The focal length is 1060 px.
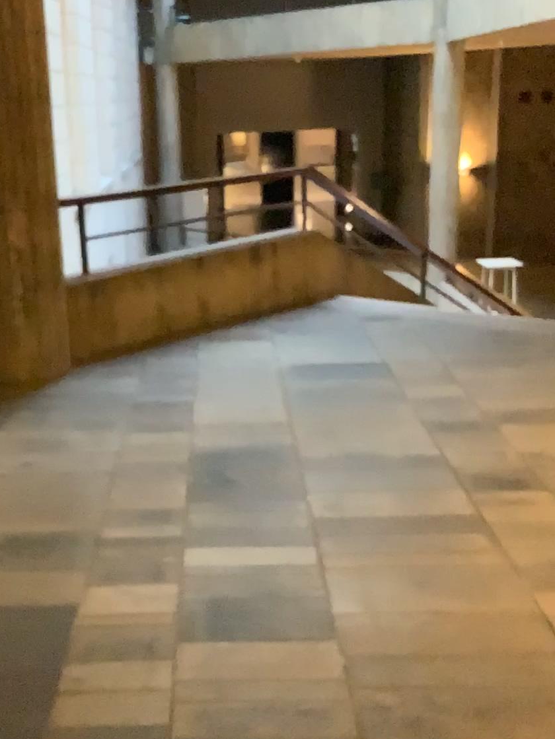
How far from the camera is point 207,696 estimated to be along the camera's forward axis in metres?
2.70

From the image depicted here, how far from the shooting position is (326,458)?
440 cm

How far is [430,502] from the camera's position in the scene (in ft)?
12.9

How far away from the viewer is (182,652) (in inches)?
115

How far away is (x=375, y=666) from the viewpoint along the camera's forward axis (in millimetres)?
2846

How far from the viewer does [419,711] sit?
2.64 m

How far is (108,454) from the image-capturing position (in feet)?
14.6
